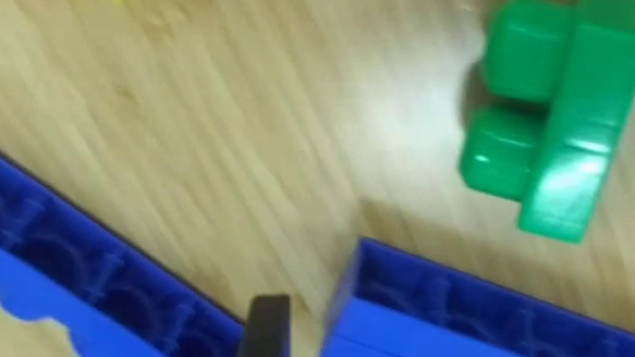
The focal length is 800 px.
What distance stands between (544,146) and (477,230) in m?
0.06

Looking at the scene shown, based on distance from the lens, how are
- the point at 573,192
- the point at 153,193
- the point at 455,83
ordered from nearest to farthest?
the point at 573,192
the point at 455,83
the point at 153,193

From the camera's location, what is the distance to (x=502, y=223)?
0.27 meters

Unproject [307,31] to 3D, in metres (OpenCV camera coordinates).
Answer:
(-0.003, -0.043, 0.239)

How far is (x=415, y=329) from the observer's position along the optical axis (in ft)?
0.84

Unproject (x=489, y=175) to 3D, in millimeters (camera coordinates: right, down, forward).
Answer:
(49, -1, 225)

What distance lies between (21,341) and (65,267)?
82 mm

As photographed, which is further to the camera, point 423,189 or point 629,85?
point 423,189

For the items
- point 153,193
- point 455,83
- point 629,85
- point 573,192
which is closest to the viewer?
point 629,85

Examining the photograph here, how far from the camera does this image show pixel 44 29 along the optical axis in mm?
255

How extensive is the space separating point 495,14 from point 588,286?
10.6 centimetres

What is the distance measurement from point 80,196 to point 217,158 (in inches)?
2.24

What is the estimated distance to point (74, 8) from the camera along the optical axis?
249mm

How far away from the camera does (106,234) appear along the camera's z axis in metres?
0.30

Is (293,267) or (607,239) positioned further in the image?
(293,267)

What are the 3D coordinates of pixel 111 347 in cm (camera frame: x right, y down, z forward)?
(-7.4, 6.1, 28.9)

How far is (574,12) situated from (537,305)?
0.386ft

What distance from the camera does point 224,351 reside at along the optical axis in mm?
305

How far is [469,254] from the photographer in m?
0.28

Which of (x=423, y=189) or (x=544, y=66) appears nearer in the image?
(x=544, y=66)

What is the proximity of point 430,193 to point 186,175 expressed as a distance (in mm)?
84

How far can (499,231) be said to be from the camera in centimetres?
26.7

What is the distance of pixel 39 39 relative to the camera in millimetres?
258
